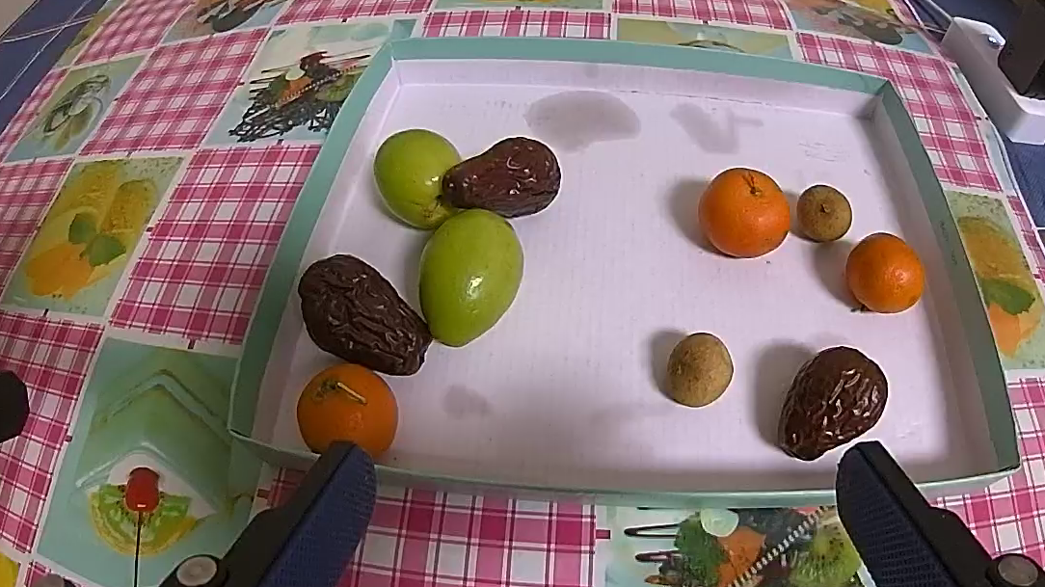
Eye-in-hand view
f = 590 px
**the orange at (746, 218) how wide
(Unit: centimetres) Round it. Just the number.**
4

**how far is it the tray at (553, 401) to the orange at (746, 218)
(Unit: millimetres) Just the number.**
106

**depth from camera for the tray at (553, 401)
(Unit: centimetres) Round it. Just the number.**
22

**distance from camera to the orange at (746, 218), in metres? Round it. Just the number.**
0.24

